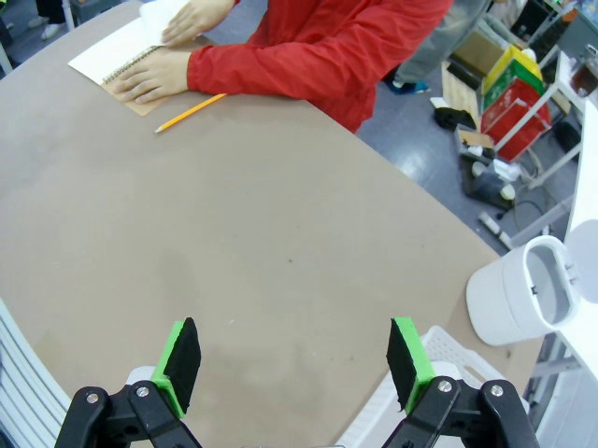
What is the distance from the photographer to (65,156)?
17.80 inches

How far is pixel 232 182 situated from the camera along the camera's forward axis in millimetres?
487

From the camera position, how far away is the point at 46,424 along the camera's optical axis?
306mm

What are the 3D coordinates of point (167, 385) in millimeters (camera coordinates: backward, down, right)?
(-96, 49, -42)

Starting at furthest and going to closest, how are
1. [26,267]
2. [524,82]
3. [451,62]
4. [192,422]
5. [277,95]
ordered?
1. [451,62]
2. [524,82]
3. [277,95]
4. [26,267]
5. [192,422]

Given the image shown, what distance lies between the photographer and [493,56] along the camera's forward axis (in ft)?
6.894

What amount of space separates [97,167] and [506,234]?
74.85 inches

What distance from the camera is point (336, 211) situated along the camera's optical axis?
0.502 metres

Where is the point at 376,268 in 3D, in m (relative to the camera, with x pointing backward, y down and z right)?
(-0.477, 0.050, 0.110)

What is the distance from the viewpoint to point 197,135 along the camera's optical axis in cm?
51.0

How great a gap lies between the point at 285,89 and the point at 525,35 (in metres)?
3.479

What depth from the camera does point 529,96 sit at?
1.681 m

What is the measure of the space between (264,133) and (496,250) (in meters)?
1.611

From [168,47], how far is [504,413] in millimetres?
741

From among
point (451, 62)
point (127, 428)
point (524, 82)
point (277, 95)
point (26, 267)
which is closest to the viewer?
point (127, 428)

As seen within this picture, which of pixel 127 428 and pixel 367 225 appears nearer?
pixel 127 428

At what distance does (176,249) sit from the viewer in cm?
43.2

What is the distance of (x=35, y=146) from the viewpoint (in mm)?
448

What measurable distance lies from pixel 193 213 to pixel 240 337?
0.182m

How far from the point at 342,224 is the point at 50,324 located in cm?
43.9

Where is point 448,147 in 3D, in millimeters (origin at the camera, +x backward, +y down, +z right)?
(-1878, -524, 908)

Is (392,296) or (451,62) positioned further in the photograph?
(451,62)

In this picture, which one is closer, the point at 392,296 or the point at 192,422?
the point at 192,422
